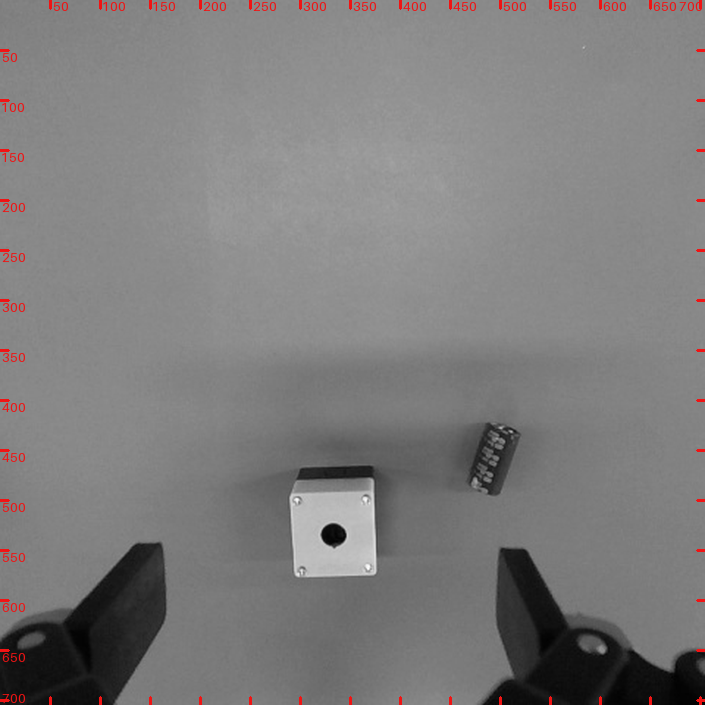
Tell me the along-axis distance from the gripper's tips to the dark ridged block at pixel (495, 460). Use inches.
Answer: 13
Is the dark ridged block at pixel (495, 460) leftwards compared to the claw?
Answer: no
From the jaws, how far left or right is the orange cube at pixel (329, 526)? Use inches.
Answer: 1 to the left
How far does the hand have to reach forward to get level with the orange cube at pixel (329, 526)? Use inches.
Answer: 13
